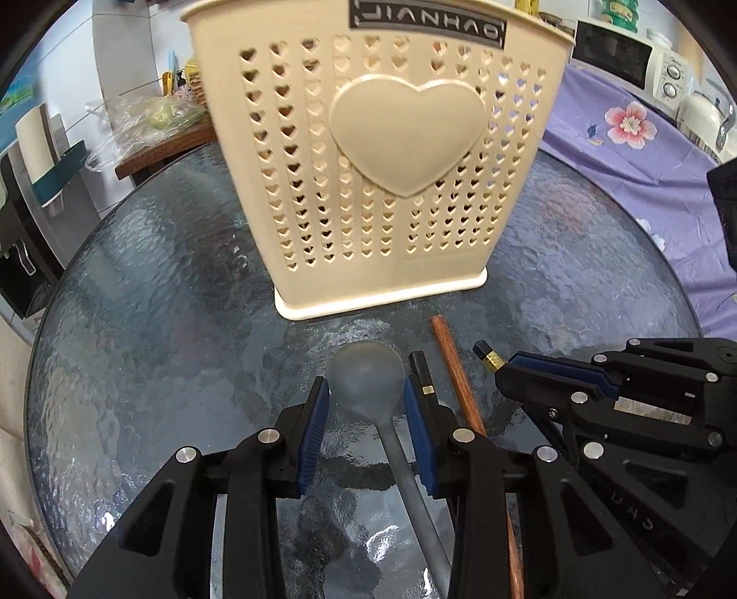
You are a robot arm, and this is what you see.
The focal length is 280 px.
| far object point column 480, row 164 vs point column 418, row 282 | Point column 418, row 282 |
| direct distance the cream utensil basket at column 378, row 175–the grey spoon at column 369, row 383 | 9.4cm |
| the cream utensil basket at column 378, row 175 depth | 9.7cm |
| distance point column 480, row 164 to point column 286, row 526 | 17.7cm |
| closer one (the grey spoon at column 369, row 383, point column 286, row 526) | Point column 286, row 526 |
| distant one of point column 259, row 478, point column 283, row 522 | Point column 283, row 522 |
